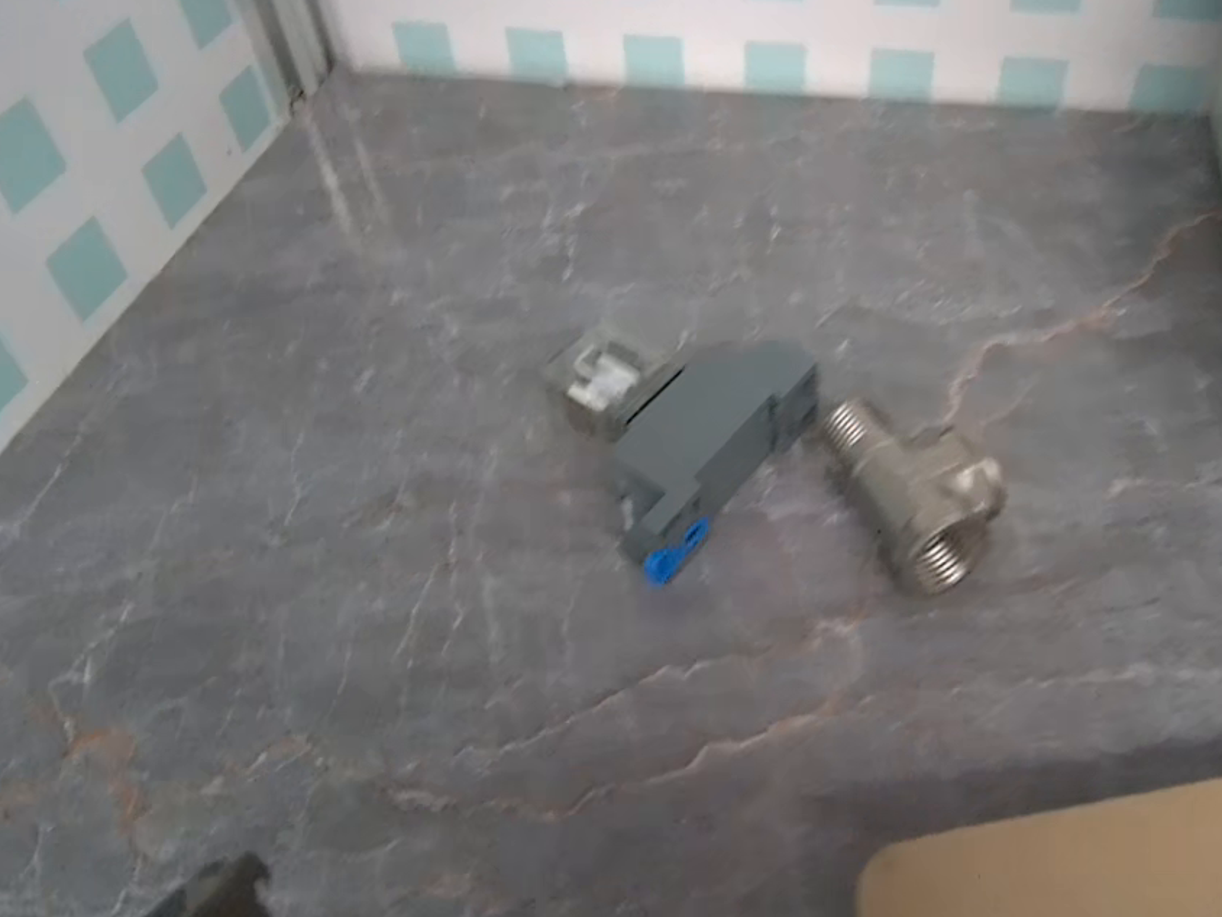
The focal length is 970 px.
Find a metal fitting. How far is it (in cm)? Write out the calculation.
Location: (921, 494)
Edges: (863, 513), (973, 449)
Size in the image = √((973 − 863)² + (513 − 449)²) = 127 px
True size ≈ 3.3 cm
Depth = focal length × true size / size in the image = 970 × 3.3 / 127 = 25.2 cm
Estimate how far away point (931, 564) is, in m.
0.242
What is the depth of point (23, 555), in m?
0.270
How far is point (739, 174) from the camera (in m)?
0.381
